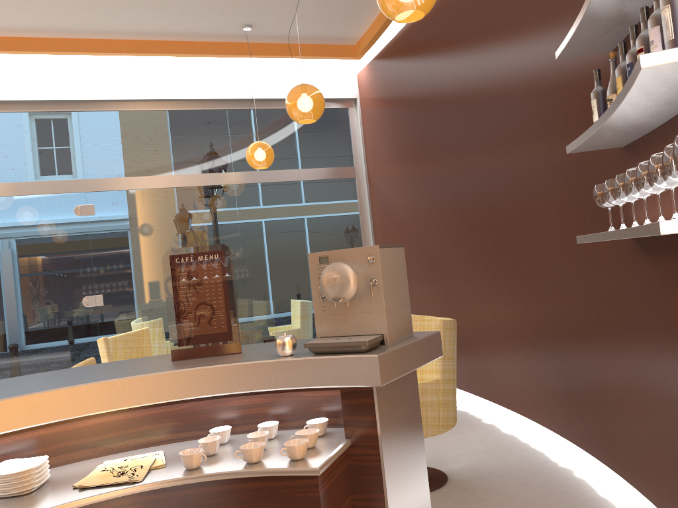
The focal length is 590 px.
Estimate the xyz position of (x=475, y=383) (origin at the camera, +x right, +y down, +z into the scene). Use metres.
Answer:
(1.23, 1.17, 5.30)

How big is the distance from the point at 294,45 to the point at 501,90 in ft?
10.5

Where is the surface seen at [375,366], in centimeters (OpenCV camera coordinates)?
(11, 35, 181)

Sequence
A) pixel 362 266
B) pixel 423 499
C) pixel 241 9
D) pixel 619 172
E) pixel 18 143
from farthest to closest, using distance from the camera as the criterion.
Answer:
pixel 18 143 > pixel 241 9 > pixel 619 172 > pixel 423 499 > pixel 362 266

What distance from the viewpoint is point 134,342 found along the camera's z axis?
5390mm

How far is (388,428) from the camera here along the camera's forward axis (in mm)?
1930

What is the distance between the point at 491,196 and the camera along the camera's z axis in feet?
15.3

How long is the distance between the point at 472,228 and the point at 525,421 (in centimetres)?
164

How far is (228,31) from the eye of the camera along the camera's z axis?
6230 mm

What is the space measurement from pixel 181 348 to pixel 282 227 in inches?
197

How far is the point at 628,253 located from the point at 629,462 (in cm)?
112

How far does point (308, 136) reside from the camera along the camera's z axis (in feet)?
23.9

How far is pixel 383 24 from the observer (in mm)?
6119

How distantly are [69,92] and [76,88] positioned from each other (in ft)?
0.30

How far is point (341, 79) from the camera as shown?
7384mm

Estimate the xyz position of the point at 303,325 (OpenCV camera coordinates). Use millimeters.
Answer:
(-431, 874, 7141)

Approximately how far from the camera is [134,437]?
2.05 meters

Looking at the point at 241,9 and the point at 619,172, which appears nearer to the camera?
the point at 619,172

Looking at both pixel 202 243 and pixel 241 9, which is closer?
pixel 241 9

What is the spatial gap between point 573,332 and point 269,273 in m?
4.14

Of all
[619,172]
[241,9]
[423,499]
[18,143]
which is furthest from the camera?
[18,143]

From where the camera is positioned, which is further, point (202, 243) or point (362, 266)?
point (202, 243)

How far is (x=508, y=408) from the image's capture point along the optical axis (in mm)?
4737
